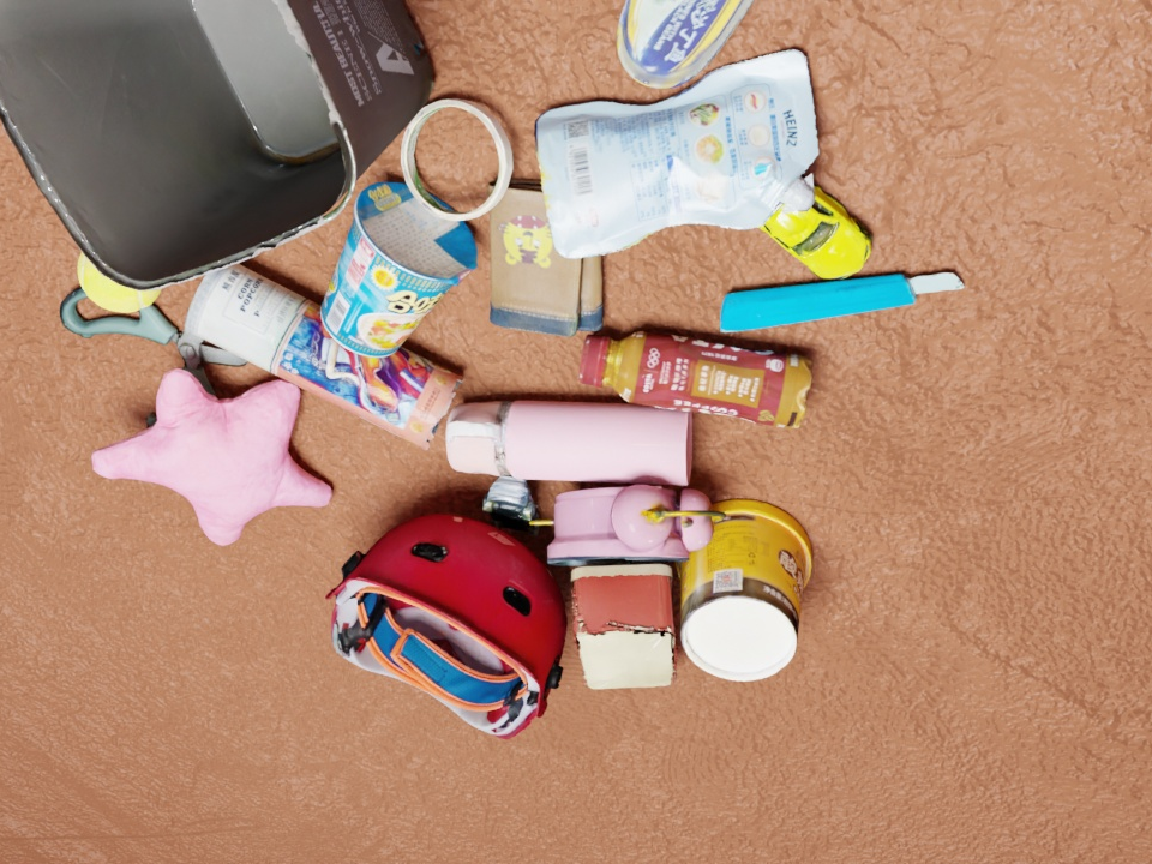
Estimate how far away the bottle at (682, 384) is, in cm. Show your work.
Edge pixels: (581, 357), (807, 394)
Actual size ≈ 17.8 cm
Size in the image = √((807 − 581)² + (394 − 357)²) = 229 px
Focal length ≈ 1100 px
Distance = focal length × actual size / size in the image = 1100 × 17.8 / 229 = 85.5 cm
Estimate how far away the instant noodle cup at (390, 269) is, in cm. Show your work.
Edge pixels: (427, 208), (340, 344)
Actual size ≈ 12.3 cm
Size in the image = √((427 − 340)² + (344 − 208)²) = 161 px
Distance = focal length × actual size / size in the image = 1100 × 12.3 / 161 = 84.0 cm
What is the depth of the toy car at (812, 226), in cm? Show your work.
Edge pixels: (780, 203), (857, 272)
Actual size ≈ 7.4 cm
Size in the image = √((857 − 780)² + (272 − 203)²) = 103 px
Distance = focal length × actual size / size in the image = 1100 × 7.4 / 103 = 79.0 cm
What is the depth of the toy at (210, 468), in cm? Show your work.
Edge pixels: (93, 471), (311, 473)
Actual size ≈ 19.0 cm
Size in the image = √((311 − 93)² + (473 − 471)²) = 218 px
Distance = focal length × actual size / size in the image = 1100 × 19.0 / 218 = 95.9 cm
